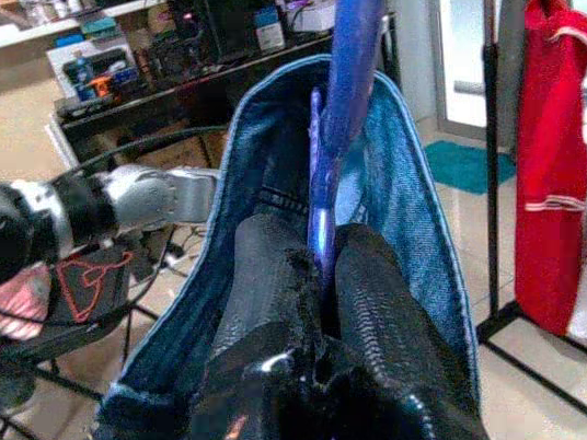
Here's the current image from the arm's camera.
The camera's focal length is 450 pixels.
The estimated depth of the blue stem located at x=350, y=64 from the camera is three inches.
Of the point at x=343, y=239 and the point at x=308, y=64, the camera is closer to the point at x=343, y=239.
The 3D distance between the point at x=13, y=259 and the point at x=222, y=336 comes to eleven inches.
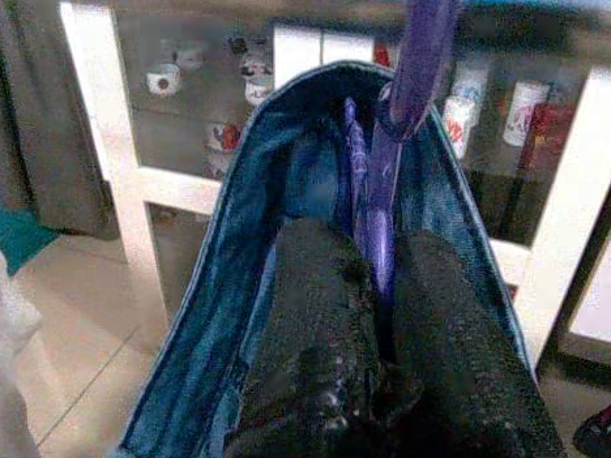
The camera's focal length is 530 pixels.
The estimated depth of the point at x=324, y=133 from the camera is seven inches.
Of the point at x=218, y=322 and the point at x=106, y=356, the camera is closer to the point at x=218, y=322.
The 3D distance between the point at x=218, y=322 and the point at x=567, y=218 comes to twenty-three inches.
